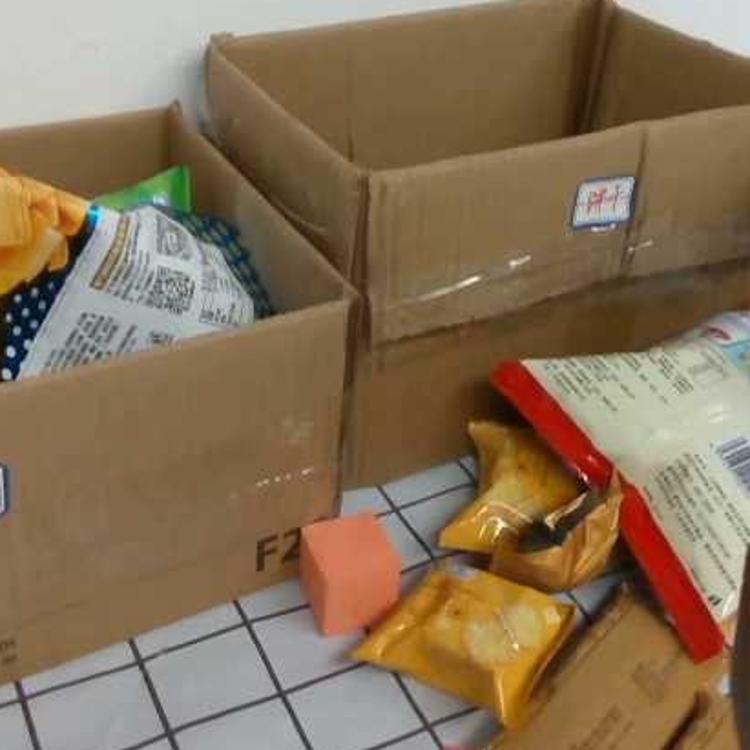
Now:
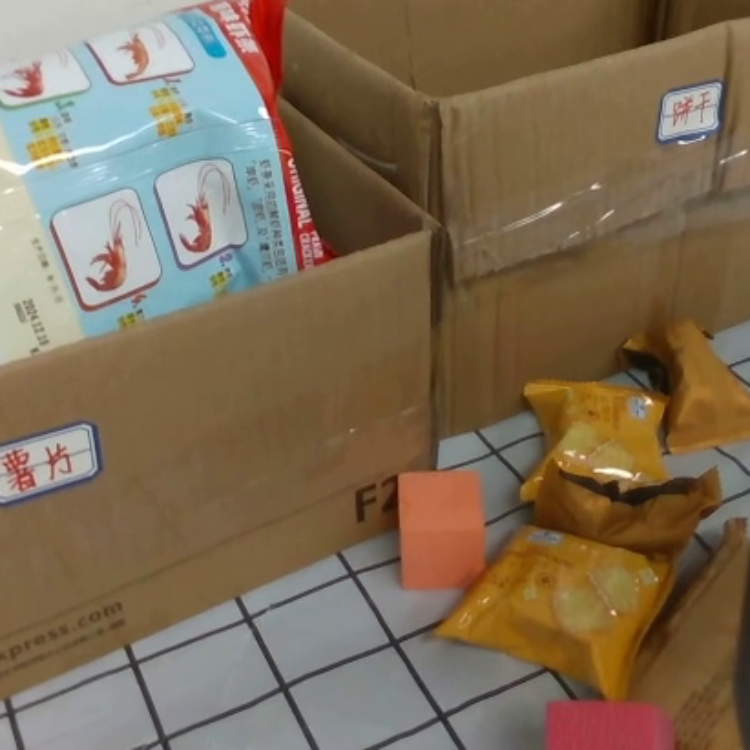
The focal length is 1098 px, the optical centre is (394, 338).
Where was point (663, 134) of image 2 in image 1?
[577, 220]
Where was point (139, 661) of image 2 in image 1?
[28, 697]
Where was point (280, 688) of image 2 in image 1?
[165, 734]
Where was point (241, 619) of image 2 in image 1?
[133, 661]
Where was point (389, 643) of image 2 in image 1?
[277, 694]
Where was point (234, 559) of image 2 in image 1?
[132, 601]
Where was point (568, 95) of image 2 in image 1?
[490, 180]
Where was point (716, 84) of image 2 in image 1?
[629, 178]
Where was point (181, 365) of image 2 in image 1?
[96, 413]
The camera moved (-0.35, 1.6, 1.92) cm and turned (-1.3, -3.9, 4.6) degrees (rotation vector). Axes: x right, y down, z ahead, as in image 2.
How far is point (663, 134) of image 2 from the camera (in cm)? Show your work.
Same point in image 1: (577, 220)
Lens distortion: small
With the camera's turn undone = (577, 220) rotated by (1.3, 3.9, -4.6) degrees = (644, 175)
Parallax in y = 175 − 134 = 41 px
Pixels from centre = 175 − 338 = -163 px
Depth = (focal length × move down − pixels from centre × move ahead) / parallax = (1098 × 1.6 − (-163) × 1.92) / 41 = (1756.8 − (-312.96)) / 41 = 2069.76 / 41 = 50.5 cm
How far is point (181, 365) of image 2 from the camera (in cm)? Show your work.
Same point in image 1: (96, 413)
Lens distortion: small
With the camera's turn undone = (96, 413) rotated by (1.3, 3.9, -4.6) degrees = (181, 407)
Parallax in y = 407 − 365 = 42 px
Pixels from centre = 407 − 338 = 69 px
Depth = (focal length × move down − pixels from centre × move ahead) / parallax = (1098 × 1.6 − 69 × 1.92) / 42 = (1756.8 − 132.48) / 42 = 1624.32 / 42 = 38.7 cm
